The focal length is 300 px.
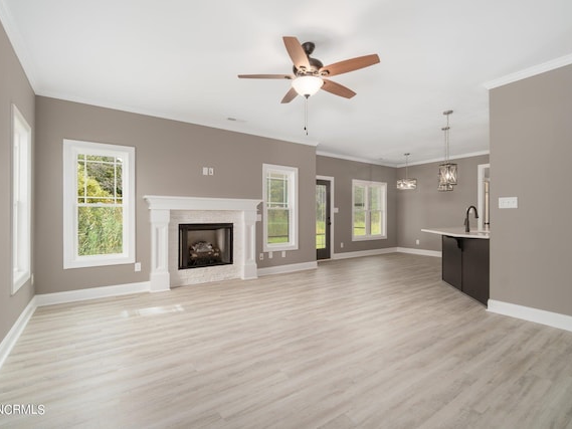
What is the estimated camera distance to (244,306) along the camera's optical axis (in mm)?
3740

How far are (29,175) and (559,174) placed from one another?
5821 mm

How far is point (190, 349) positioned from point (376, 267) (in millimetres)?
4908

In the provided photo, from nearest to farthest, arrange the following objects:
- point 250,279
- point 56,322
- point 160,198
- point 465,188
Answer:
point 56,322, point 160,198, point 250,279, point 465,188

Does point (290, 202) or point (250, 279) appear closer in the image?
point (250, 279)

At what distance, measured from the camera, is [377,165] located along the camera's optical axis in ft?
29.4

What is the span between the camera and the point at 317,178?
755 centimetres

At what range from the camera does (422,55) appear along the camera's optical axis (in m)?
3.01

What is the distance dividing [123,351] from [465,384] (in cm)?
265

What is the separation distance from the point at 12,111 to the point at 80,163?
1532mm

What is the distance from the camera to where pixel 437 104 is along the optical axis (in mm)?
4370

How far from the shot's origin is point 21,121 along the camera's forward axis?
2.99m

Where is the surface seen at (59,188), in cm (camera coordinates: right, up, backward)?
(-299, 35, -382)

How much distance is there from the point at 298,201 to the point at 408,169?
4.66 meters

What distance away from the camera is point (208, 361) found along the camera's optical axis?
233 centimetres

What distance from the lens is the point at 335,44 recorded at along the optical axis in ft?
9.08

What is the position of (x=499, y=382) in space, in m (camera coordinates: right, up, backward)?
(1.47, -1.16, -2.11)

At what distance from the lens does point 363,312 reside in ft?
11.6

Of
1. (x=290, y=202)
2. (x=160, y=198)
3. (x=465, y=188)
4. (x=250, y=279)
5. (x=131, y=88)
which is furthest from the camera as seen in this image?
(x=465, y=188)

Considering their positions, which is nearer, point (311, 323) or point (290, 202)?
point (311, 323)

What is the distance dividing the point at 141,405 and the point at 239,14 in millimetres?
2855

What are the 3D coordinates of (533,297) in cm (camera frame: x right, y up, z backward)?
(269, -91, -332)
